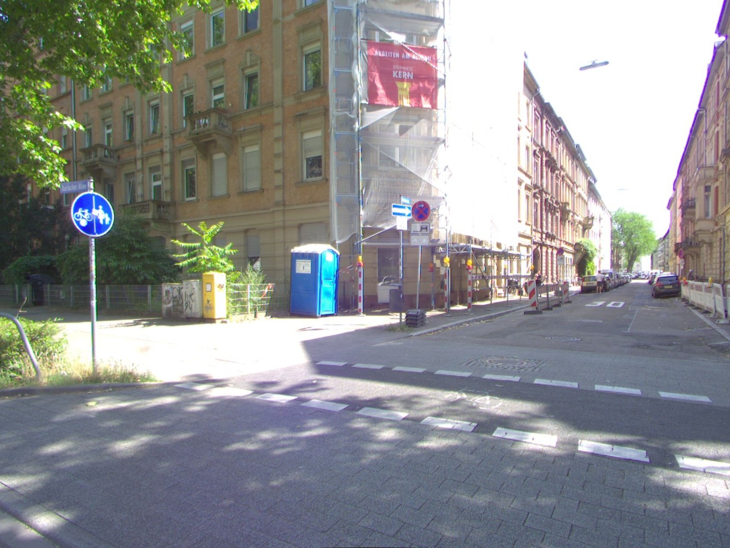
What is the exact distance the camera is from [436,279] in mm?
18719

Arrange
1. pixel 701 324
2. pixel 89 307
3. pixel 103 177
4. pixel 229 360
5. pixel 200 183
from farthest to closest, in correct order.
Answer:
pixel 103 177, pixel 200 183, pixel 89 307, pixel 701 324, pixel 229 360

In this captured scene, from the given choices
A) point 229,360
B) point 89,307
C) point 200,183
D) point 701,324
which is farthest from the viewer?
point 200,183

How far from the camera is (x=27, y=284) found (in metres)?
21.0

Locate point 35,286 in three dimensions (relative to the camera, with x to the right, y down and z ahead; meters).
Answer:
(-15.44, 0.54, 21.17)

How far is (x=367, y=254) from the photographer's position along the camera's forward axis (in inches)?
703

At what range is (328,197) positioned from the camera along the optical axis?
1819 cm

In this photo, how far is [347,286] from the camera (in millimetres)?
17593

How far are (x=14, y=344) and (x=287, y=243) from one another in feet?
43.3

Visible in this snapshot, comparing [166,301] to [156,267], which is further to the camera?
[156,267]

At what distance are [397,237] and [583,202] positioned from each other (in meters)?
54.3

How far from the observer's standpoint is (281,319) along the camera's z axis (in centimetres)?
1339

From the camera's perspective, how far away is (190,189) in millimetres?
23899

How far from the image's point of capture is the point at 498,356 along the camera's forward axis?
7.94 metres

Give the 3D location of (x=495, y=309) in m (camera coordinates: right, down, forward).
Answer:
(5.67, 1.48, 19.42)

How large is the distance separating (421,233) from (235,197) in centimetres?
1163

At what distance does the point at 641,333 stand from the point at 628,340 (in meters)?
1.54

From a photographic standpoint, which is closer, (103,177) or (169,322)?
(169,322)

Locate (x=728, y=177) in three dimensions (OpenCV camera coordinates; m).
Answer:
(22.49, -5.71, 27.57)

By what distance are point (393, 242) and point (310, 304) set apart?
3563 mm

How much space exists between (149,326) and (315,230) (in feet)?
26.9

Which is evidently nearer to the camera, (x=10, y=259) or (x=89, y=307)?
(x=89, y=307)

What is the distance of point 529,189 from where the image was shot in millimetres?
34106
